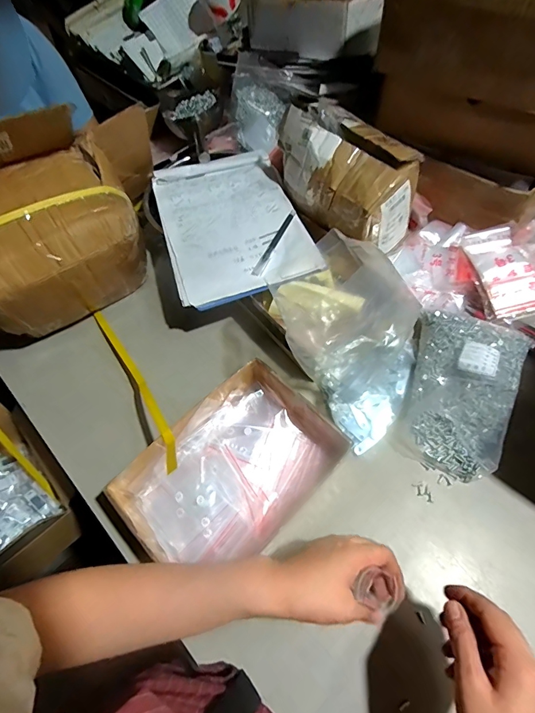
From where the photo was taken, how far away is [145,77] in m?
1.049

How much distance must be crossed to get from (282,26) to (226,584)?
958 millimetres

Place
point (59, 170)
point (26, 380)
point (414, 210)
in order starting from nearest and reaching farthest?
point (59, 170), point (26, 380), point (414, 210)

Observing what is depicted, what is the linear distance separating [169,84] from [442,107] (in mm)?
763

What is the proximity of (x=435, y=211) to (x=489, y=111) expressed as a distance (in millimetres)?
176

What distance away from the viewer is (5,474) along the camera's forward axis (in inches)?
29.04

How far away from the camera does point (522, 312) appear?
0.587 metres

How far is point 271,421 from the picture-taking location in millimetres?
534

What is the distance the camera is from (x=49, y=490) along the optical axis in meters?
0.744

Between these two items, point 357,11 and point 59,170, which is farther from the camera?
point 357,11

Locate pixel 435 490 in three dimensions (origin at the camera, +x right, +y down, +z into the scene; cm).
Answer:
(21.8, 17.3, 50.6)

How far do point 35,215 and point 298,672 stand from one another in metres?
0.623

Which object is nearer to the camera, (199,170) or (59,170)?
(59,170)

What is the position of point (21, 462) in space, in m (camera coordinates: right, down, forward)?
(-0.462, 0.199, 0.736)

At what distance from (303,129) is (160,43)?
2.434ft

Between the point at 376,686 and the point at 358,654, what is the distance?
0.108 feet

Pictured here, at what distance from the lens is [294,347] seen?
19.19 inches

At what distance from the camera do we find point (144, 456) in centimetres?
48.4

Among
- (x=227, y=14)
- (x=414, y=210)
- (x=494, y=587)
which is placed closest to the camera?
(x=494, y=587)

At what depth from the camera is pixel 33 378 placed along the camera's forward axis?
60.3cm

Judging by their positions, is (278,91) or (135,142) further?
(278,91)

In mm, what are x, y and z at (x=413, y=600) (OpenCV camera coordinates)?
(167, 279, 450)

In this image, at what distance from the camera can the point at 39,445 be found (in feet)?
2.424
